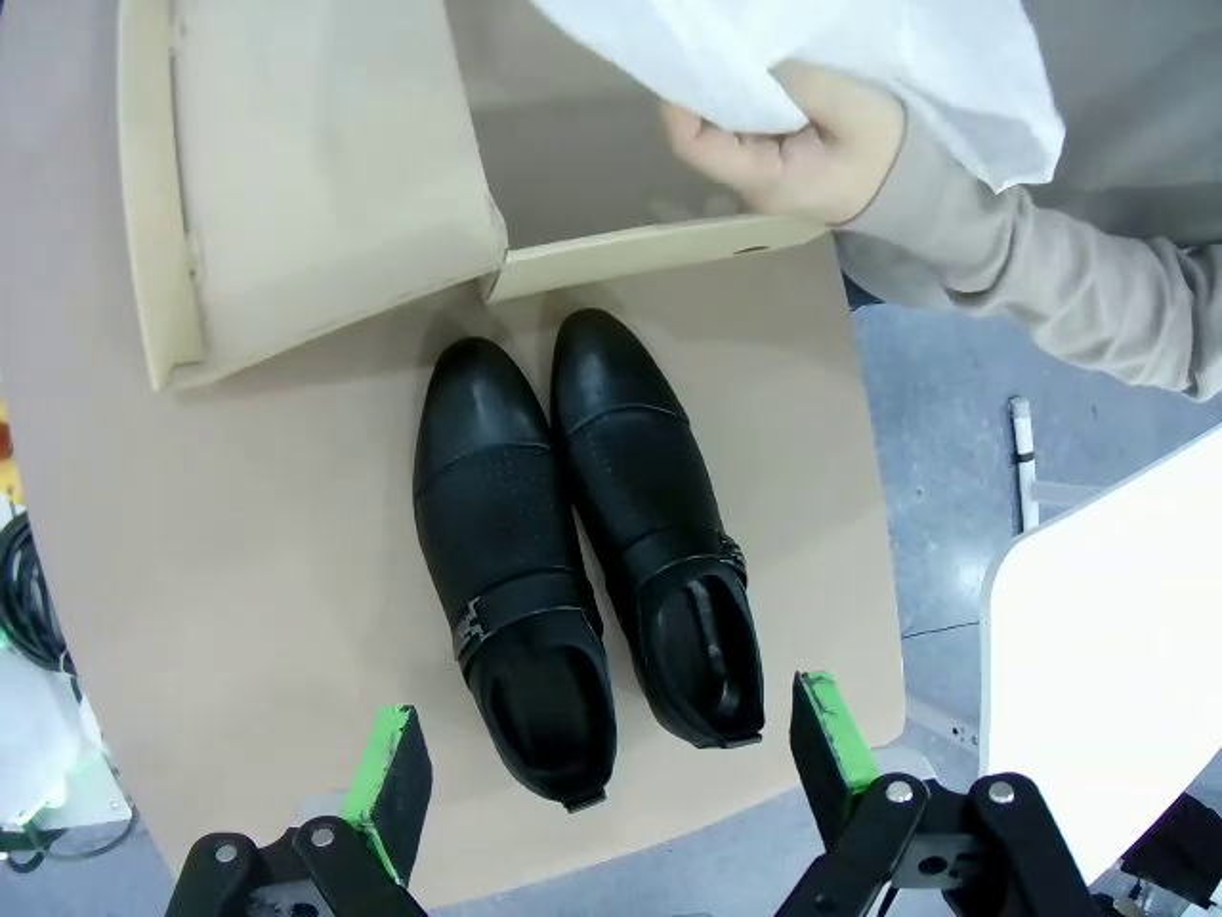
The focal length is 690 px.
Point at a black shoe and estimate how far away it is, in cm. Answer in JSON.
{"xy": [493, 516], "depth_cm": 36.5}
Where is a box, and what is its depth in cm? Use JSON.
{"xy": [346, 161], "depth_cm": 31.1}
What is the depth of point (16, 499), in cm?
41.2
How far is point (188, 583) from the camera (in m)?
0.378
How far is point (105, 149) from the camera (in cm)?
33.9
